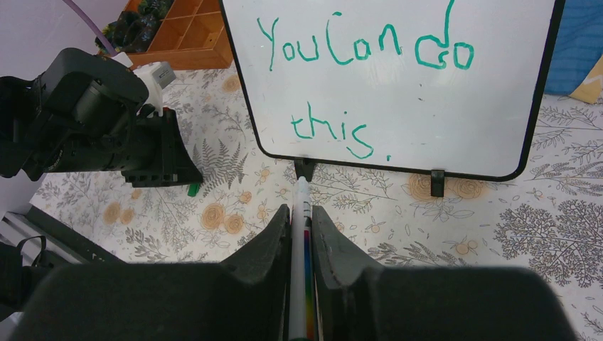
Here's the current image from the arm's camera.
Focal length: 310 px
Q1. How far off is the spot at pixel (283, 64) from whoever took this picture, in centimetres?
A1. 32.8 cm

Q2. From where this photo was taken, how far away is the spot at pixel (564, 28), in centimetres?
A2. 32.4 cm

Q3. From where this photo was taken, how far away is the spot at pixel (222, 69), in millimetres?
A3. 557 mm

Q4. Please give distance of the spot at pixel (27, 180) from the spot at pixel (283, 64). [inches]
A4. 26.5 in

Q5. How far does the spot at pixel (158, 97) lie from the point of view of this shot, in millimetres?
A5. 371 mm

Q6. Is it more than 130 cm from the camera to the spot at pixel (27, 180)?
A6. no

